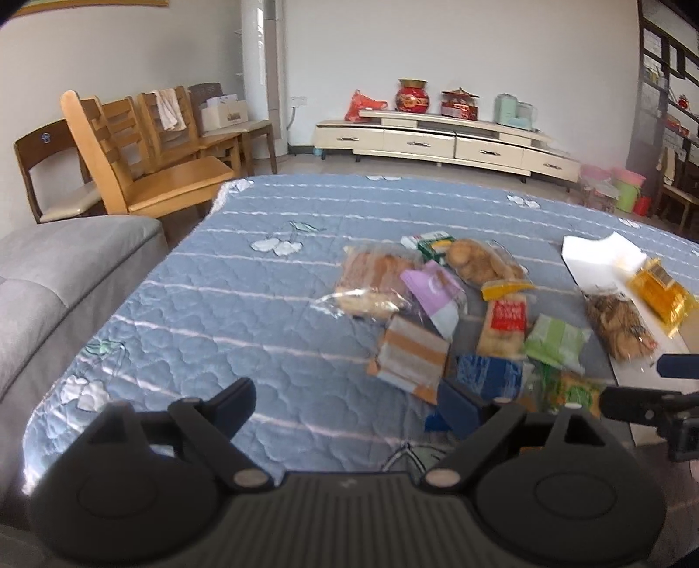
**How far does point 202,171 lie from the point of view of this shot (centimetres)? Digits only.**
91.7

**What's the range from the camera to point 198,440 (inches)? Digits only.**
2.8

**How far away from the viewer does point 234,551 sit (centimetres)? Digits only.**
4.0

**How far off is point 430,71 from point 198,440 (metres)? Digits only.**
2.912

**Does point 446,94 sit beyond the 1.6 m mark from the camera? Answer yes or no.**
yes

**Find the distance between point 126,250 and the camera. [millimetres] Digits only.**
563

